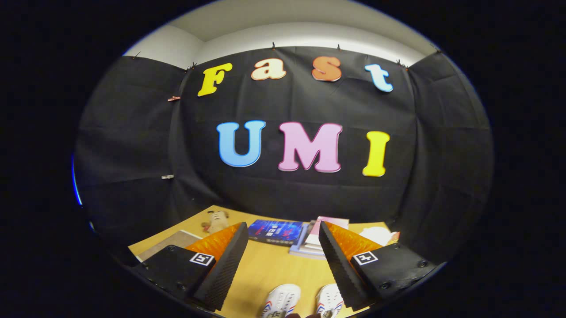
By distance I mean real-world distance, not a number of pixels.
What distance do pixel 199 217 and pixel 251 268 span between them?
529 millimetres

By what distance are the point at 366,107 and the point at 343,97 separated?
16.1cm

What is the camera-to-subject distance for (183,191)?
991mm

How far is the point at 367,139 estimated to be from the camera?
77.5cm

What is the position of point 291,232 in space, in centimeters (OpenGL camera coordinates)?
(1.9, -34.3, -58.0)

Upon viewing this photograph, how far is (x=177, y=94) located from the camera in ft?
3.081

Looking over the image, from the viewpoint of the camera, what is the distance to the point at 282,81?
31.98 inches

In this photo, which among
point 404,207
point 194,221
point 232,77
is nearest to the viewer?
point 194,221

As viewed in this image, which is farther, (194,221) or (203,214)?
(203,214)

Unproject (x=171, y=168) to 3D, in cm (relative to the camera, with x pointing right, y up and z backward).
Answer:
(-98.5, -3.7, -95.2)

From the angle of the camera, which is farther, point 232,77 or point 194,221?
point 232,77

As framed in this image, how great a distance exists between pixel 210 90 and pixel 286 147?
0.856m

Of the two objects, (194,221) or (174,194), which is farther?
(174,194)

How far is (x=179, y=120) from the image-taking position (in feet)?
3.270

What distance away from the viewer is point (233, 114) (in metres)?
0.901

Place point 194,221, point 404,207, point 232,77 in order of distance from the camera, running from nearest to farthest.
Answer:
point 194,221
point 404,207
point 232,77

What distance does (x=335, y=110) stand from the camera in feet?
2.576

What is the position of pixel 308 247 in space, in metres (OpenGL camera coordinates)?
(0.084, -0.377, -0.483)

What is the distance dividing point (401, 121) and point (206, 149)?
55.61 inches

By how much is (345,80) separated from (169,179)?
1587 millimetres

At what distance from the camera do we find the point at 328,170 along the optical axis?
2.745 feet

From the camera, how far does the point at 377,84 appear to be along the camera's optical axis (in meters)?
0.694

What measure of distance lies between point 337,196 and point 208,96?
1289 millimetres
